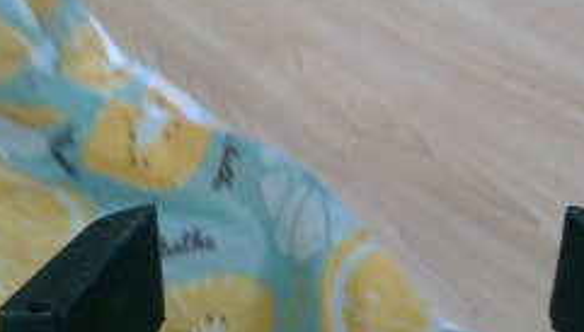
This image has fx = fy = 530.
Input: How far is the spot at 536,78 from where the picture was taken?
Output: 0.330 meters.
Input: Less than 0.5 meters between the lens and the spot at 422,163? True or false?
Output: True.
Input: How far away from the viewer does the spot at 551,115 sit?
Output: 0.315 meters.
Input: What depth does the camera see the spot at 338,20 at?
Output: 0.365 meters.
